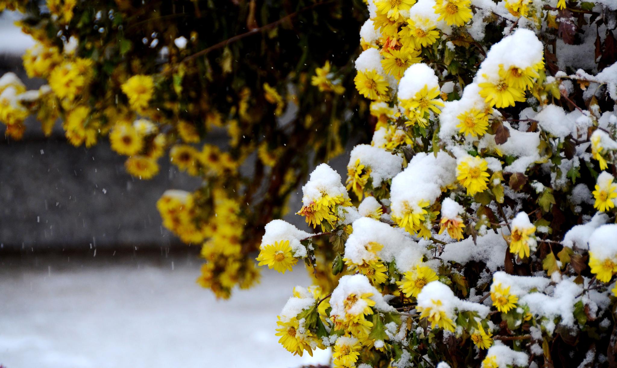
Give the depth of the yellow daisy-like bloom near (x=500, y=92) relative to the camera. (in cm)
~80.1cm

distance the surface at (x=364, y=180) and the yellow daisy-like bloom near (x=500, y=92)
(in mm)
~244mm

